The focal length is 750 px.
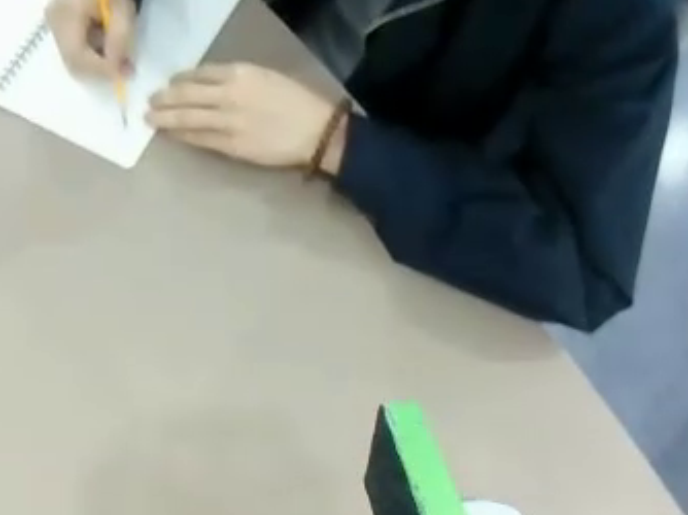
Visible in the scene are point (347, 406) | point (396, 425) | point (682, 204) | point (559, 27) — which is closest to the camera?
point (396, 425)

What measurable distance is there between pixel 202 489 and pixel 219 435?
0.04 m

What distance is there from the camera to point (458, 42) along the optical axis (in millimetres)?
559

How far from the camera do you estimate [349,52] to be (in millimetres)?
696

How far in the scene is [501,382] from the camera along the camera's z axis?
567mm

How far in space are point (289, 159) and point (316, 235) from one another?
6.3 centimetres

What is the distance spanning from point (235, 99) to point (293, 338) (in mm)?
182

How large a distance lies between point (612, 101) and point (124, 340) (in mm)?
388

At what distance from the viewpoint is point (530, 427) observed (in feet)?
1.83

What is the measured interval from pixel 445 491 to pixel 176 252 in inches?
18.42

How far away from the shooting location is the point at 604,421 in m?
0.57

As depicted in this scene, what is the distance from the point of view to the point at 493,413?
55.7 cm

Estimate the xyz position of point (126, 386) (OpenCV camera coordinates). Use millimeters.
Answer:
(-155, 94, 519)

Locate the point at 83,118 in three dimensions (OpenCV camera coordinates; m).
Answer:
(-0.210, -0.114, 0.577)

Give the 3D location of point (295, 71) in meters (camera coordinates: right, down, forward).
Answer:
(-0.039, -0.158, 0.622)

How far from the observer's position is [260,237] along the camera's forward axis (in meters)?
0.57

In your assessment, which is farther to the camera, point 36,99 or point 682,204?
point 682,204

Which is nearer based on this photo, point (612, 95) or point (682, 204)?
point (612, 95)

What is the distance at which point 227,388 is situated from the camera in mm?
531

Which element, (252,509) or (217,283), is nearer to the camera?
(252,509)

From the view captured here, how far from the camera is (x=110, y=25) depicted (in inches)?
21.90

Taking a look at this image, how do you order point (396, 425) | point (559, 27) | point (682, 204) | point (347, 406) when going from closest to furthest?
point (396, 425), point (559, 27), point (347, 406), point (682, 204)

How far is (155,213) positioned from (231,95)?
0.11m
